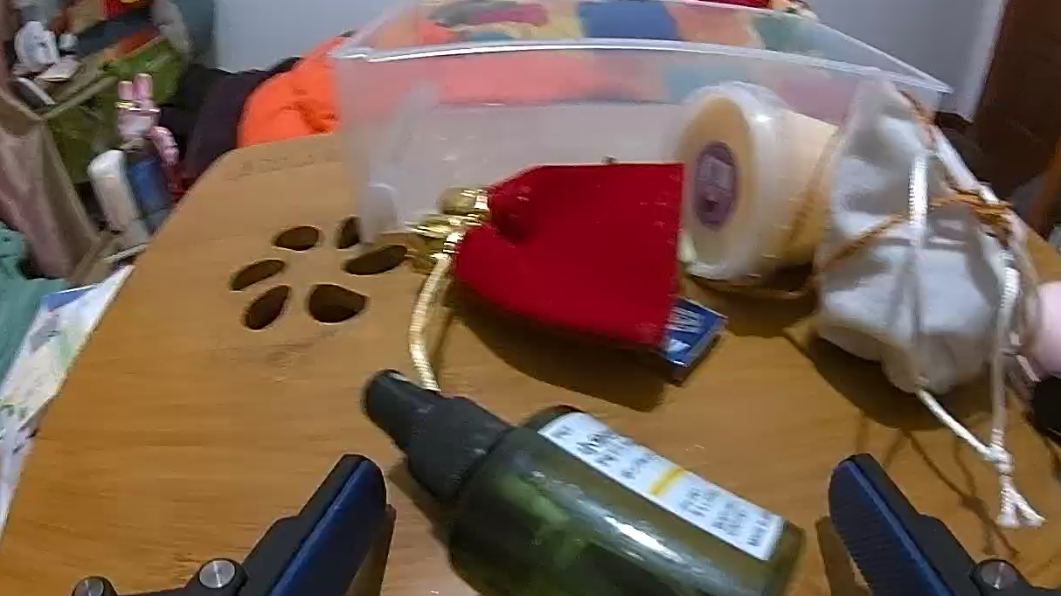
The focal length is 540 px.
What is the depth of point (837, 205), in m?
0.139
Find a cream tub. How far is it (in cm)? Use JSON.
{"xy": [739, 180], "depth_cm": 15.7}
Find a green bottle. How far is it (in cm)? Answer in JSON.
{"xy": [608, 564], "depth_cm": 7.6}
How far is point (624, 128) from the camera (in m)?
0.192
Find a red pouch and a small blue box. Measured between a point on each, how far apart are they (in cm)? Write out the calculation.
Red pouch: pixel (582, 259), depth ≈ 15.6 cm
Small blue box: pixel (696, 337), depth ≈ 15.4 cm
Gap in the image plane ≈ 4.0 cm
Depth gap = 15.6 - 15.4 = 0.2 cm
Distance = √(gap in the image plane² + depth gap²) = √(4.0² + 0.2²) = 4.0 cm
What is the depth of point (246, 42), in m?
1.313
